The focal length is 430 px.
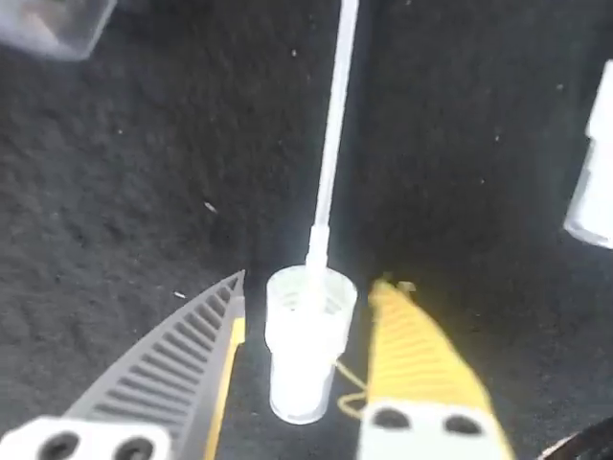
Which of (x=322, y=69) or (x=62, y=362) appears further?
(x=62, y=362)

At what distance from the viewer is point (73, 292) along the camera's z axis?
0.433 ft

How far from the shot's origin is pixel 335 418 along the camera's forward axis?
5.69 inches

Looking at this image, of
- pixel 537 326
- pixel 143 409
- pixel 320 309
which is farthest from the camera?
pixel 537 326

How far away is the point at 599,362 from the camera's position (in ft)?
0.446

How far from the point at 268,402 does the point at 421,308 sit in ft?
0.193

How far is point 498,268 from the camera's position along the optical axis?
126 millimetres

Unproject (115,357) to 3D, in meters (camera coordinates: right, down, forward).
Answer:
(-0.057, 0.042, 0.139)

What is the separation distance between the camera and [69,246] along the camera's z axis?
0.127 m

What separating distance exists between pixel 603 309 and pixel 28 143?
0.563 ft

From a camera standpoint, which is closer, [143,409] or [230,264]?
[143,409]

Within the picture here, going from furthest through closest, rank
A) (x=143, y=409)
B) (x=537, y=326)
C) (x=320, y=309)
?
(x=537, y=326) > (x=320, y=309) > (x=143, y=409)

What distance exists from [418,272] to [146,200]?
81 mm

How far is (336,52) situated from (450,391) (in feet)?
0.269

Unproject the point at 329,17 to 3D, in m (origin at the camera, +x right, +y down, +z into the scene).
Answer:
(0.009, -0.050, 0.106)

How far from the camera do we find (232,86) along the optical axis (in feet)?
0.368

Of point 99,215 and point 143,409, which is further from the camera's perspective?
point 99,215

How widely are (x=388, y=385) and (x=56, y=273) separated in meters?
0.100

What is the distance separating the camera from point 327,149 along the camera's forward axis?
0.117 meters

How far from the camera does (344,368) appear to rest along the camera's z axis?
139mm

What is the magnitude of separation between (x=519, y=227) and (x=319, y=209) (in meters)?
0.056

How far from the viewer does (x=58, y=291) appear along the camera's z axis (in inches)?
5.20

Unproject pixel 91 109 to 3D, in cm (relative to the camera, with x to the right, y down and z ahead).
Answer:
(-5.3, -3.0, 11.5)
